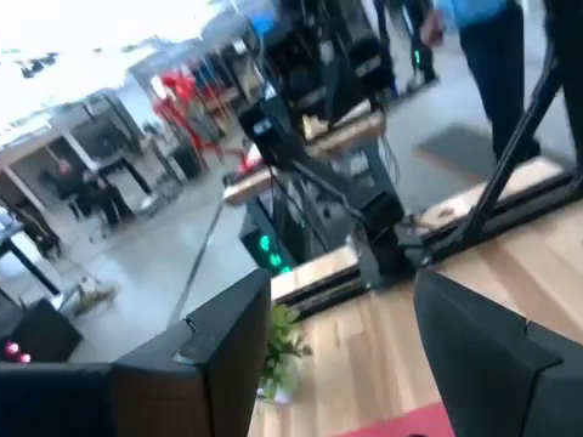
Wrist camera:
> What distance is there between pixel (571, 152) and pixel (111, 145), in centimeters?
Looks like 566.5 centimeters.
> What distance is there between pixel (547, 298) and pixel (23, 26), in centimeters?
Looks like 546.0 centimeters.
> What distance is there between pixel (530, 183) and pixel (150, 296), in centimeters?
Looks like 365.1 centimeters.
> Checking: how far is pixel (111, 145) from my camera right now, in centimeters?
About 546.2 centimeters from the camera.
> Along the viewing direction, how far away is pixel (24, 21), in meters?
Roughly 4.364 meters from the viewpoint.
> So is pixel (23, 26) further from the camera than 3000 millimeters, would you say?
yes
